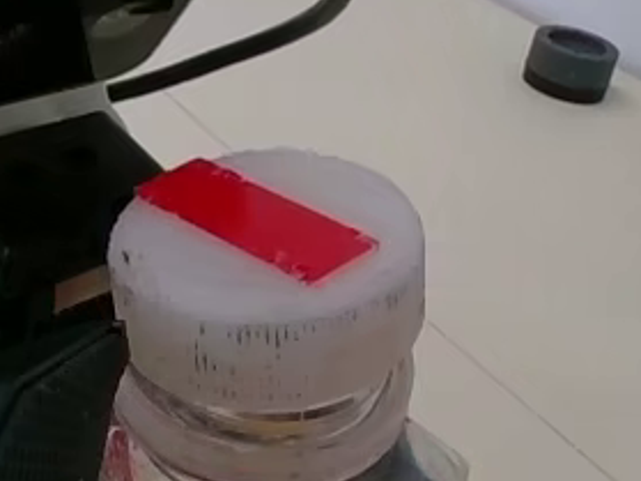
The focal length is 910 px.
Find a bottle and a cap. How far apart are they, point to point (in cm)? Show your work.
Bottle: pixel (269, 461), depth ~ 11.5 cm
Cap: pixel (240, 327), depth ~ 10.3 cm
Offset in the image plane ~ 1.8 cm
Depth offset = 11.5 - 10.3 = 1.2 cm
Total distance = sqrt(offset in the image plane**2 + depth offset**2) = sqrt(1.8**2 + 1.2**2) = 2.2 cm
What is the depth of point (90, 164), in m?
0.156
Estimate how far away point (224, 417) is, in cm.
11.0
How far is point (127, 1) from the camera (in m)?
0.126
